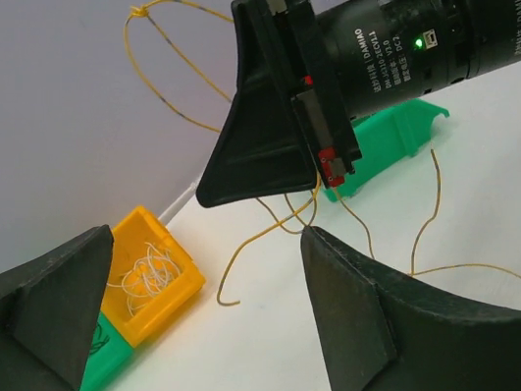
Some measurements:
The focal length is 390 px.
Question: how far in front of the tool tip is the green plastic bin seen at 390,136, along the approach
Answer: 25.3 centimeters

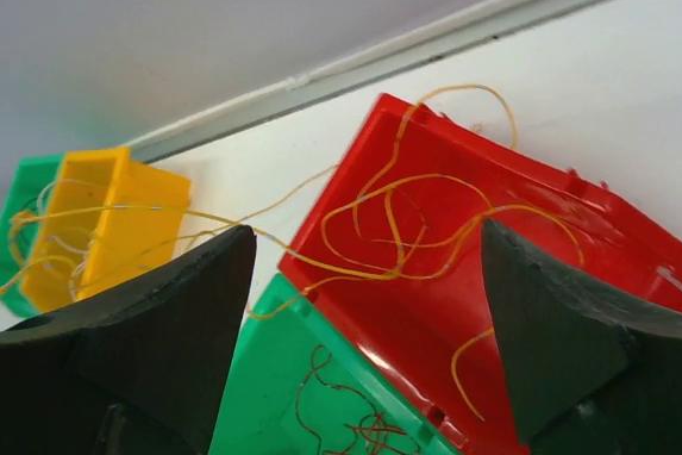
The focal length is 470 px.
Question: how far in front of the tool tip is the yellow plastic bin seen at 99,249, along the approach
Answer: 12.4 centimeters

